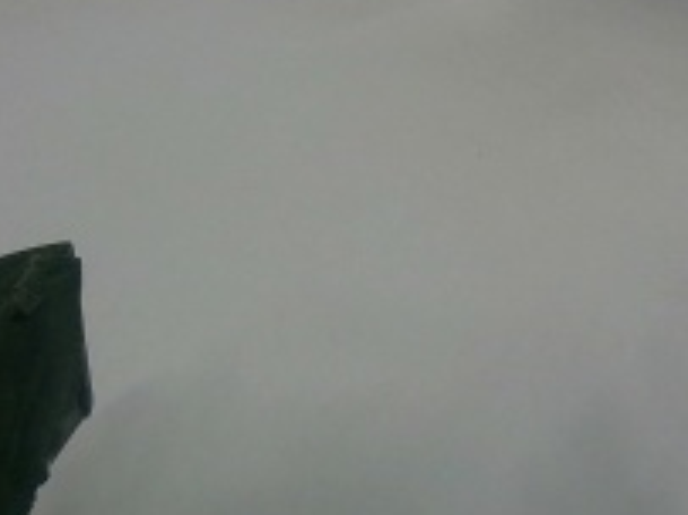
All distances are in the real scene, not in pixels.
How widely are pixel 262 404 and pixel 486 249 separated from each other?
76 millimetres

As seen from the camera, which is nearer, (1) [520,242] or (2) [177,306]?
(2) [177,306]

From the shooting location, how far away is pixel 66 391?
8.3cm

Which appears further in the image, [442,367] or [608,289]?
[608,289]

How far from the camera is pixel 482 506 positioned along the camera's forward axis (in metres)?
0.146

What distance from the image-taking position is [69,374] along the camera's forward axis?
0.085m

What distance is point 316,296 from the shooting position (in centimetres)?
18.3

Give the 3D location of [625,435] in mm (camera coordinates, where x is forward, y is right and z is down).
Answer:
(160, 62, 39)

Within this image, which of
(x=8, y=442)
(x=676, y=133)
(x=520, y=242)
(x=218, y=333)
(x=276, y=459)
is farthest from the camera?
(x=676, y=133)

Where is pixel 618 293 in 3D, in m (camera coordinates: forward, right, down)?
(0.190, 0.072, 0.009)

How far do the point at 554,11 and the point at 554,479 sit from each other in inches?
8.35

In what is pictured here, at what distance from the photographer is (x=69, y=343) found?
0.277 feet

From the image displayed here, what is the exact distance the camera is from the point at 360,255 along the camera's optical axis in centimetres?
19.3

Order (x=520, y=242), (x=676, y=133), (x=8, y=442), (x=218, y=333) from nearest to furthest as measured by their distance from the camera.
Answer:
(x=8, y=442) < (x=218, y=333) < (x=520, y=242) < (x=676, y=133)

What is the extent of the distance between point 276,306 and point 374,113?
8.8cm

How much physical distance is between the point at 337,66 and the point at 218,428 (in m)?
0.147

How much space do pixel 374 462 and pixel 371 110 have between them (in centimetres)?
12.6

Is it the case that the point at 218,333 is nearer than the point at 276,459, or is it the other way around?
the point at 276,459

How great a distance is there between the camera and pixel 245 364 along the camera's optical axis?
0.167 meters

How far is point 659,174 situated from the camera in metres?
0.226

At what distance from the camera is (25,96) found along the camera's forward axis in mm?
233

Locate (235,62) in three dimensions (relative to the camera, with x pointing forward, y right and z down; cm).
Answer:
(25.5, -3.7, -6.7)

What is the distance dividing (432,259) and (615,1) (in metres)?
0.184
